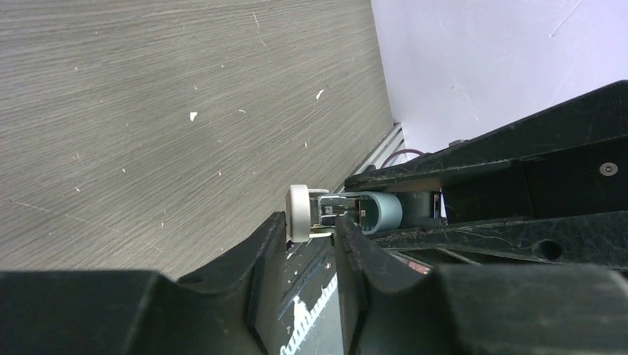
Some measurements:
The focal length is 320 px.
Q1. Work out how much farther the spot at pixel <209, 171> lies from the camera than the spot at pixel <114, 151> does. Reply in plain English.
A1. by 0.074 m

